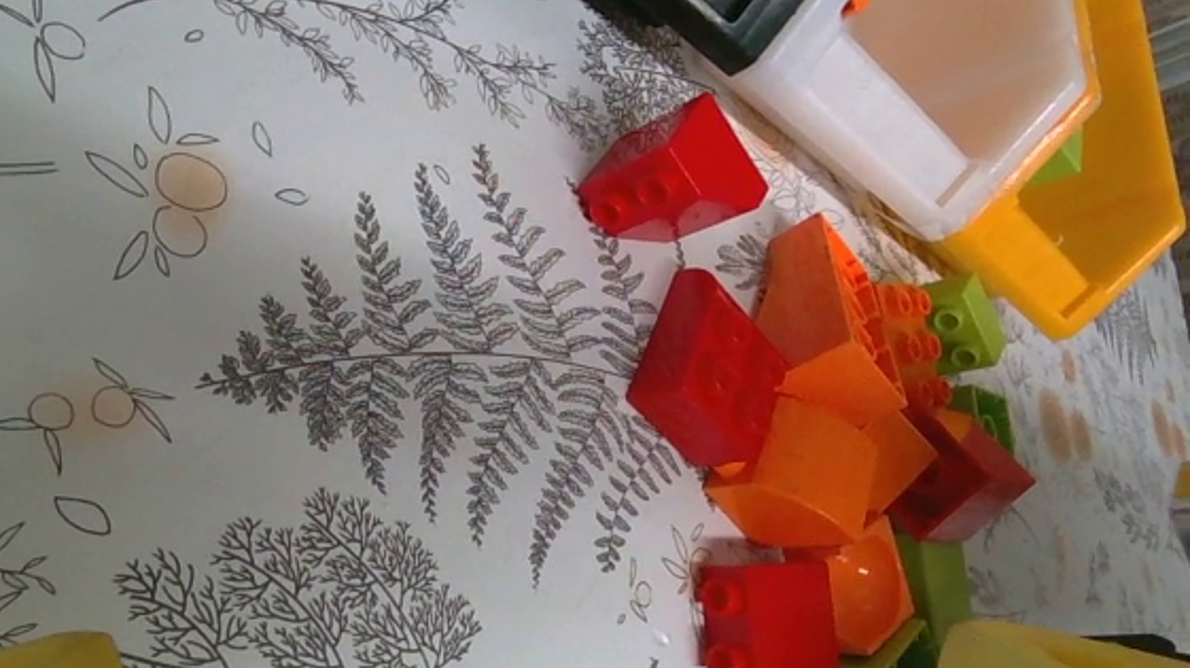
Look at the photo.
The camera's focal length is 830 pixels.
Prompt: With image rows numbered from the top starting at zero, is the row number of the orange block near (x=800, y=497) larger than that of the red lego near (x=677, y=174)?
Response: yes

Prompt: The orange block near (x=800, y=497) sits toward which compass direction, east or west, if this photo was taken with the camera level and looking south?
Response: west

